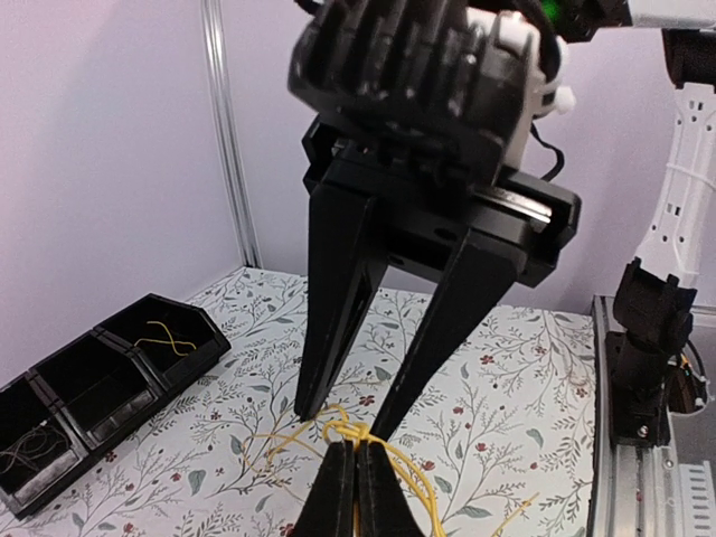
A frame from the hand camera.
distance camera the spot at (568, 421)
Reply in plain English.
The spot at (568, 421) has a depth from the camera of 0.337 meters.

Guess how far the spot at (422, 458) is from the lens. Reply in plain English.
From the viewpoint of this photo, the spot at (422, 458) is 0.333 meters away.

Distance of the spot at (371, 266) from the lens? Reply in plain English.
Seen from the camera, the spot at (371, 266) lies at a depth of 0.143 meters.

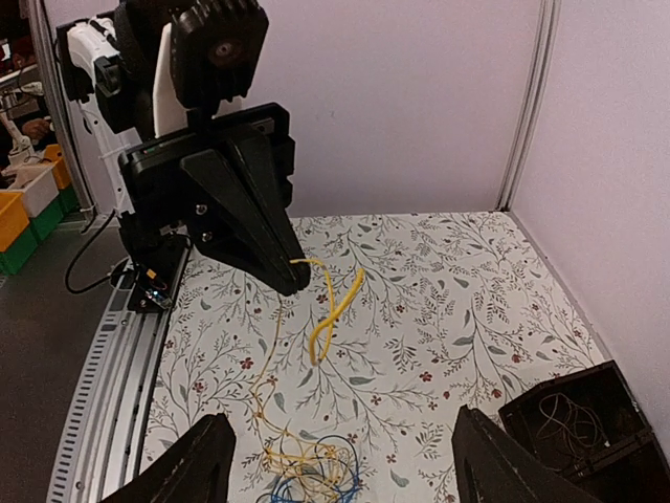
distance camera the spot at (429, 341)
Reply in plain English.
The spot at (429, 341) has a depth from the camera of 0.508 meters.

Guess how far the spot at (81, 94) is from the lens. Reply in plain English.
From the viewpoint of this photo, the spot at (81, 94) is 0.375 meters away.

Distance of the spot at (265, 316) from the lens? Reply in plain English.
Seen from the camera, the spot at (265, 316) lies at a depth of 0.540 meters.

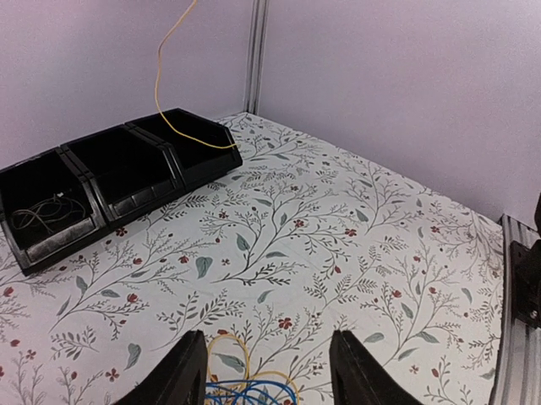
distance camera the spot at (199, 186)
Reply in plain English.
The spot at (199, 186) has a depth from the camera of 0.416 meters.

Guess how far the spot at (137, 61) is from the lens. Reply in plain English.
From the viewpoint of this photo, the spot at (137, 61) is 0.501 meters away.

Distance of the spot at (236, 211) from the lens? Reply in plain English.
Seen from the camera, the spot at (236, 211) lies at a depth of 0.409 meters.

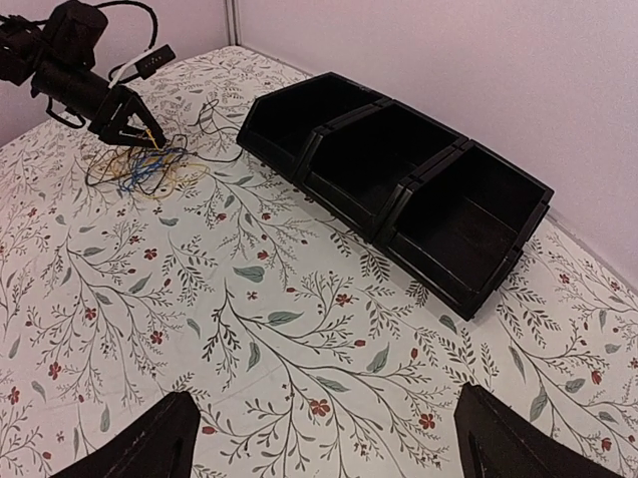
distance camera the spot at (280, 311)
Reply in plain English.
The spot at (280, 311) has a depth from the camera of 0.314 meters.

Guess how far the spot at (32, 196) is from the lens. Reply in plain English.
From the viewpoint of this photo, the spot at (32, 196) is 0.415 meters away.

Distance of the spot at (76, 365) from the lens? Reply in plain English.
Seen from the camera, the spot at (76, 365) lies at a depth of 0.261 meters.

